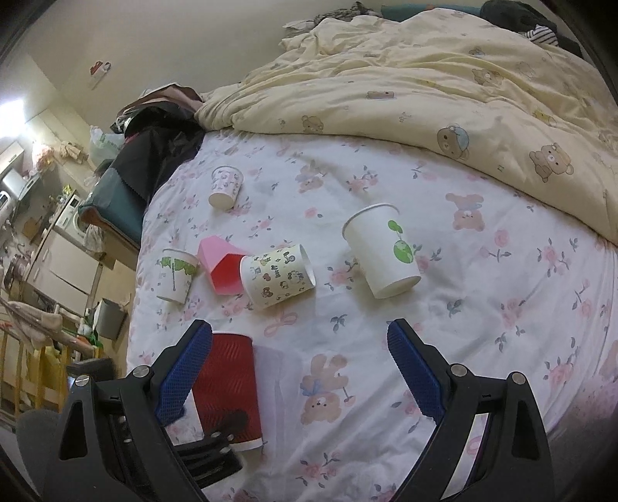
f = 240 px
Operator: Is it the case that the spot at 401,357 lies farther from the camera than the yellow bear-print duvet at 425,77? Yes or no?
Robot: no
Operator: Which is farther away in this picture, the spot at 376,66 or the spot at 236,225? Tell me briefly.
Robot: Looks like the spot at 376,66.
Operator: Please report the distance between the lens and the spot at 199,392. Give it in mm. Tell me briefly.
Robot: Estimated at 197 millimeters.
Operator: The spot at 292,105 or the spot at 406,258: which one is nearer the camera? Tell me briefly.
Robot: The spot at 406,258 is in front.
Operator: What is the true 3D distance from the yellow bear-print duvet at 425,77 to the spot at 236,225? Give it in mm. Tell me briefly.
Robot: They're about 497 millimeters apart.
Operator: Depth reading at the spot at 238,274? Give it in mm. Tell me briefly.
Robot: It's roughly 326 millimeters from the lens.
